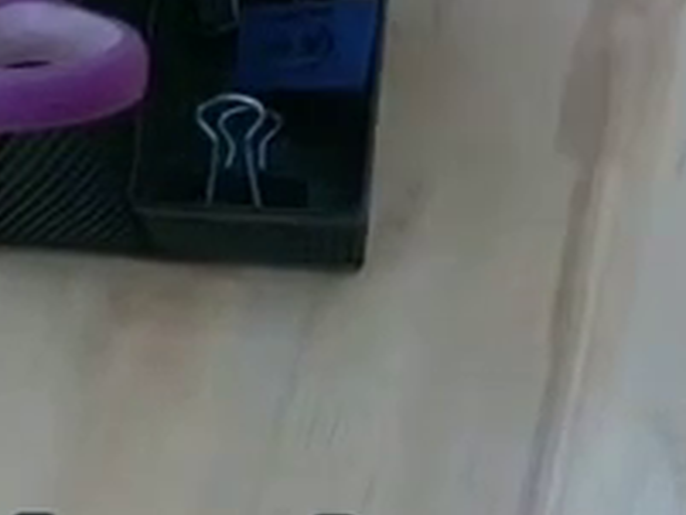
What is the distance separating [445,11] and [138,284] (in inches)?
4.40

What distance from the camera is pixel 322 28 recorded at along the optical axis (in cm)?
28.5

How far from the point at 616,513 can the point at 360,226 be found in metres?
0.090

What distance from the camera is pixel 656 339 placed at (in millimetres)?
290

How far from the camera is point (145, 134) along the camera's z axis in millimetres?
270

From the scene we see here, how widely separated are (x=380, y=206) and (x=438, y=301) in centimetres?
3.0

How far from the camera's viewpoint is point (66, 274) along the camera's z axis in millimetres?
296

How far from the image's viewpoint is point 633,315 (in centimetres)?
29.2

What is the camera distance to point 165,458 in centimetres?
27.9

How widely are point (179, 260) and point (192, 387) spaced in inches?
1.39

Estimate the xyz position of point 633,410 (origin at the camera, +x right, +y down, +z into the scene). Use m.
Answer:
(0.067, 0.037, 0.284)

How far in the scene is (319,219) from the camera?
26.8 cm

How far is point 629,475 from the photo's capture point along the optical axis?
0.914ft

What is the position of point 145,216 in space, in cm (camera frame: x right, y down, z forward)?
(-4.8, -1.0, 26.8)

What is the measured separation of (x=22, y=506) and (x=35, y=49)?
5.25 inches

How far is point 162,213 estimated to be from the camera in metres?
0.267

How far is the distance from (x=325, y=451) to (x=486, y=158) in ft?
0.288

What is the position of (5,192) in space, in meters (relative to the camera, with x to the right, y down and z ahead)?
(-0.084, -0.017, 0.268)
